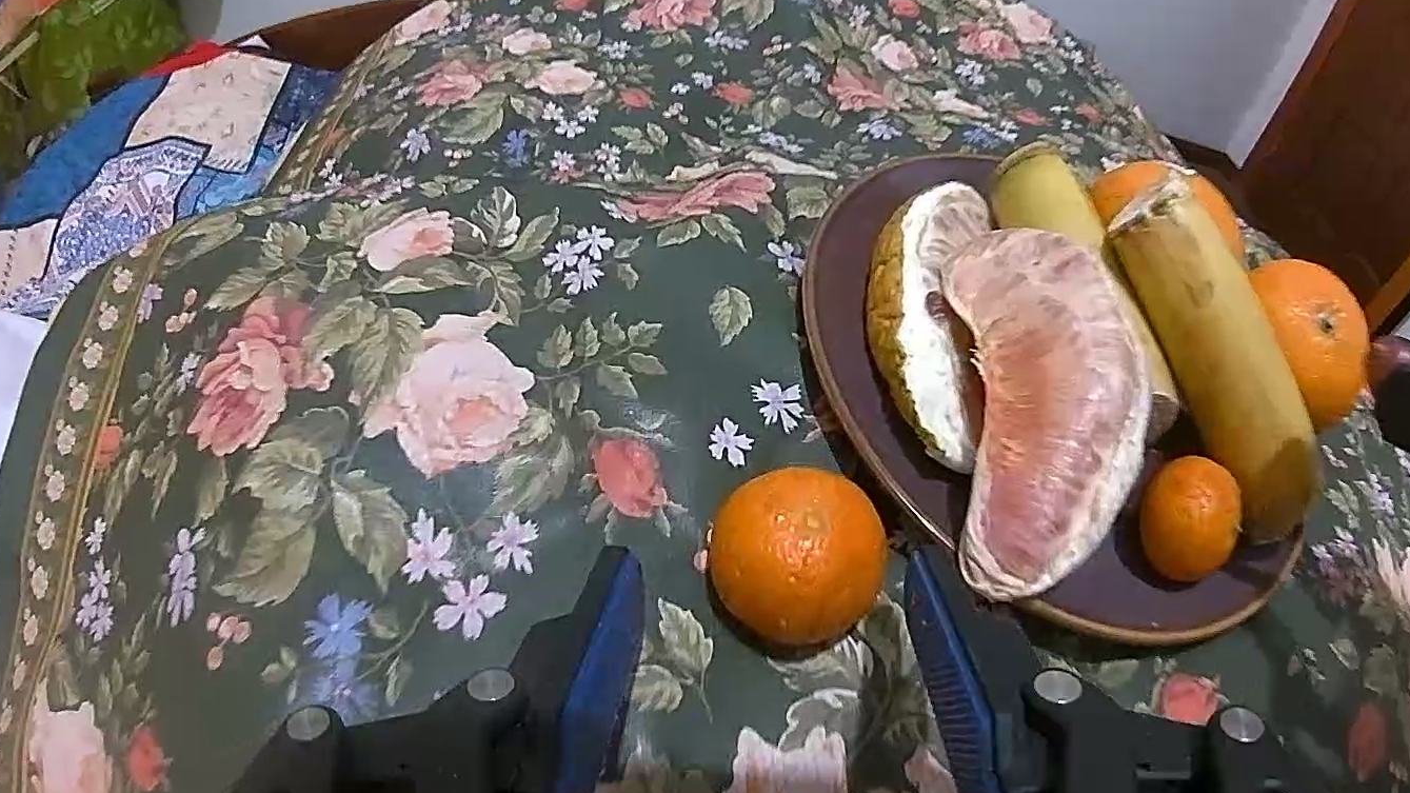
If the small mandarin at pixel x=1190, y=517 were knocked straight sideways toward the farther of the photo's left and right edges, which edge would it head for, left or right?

Left.

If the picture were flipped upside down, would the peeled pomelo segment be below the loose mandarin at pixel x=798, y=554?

Yes.

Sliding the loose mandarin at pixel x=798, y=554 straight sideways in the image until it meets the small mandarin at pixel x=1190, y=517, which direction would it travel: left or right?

Right.

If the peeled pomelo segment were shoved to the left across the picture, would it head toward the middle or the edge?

The middle.

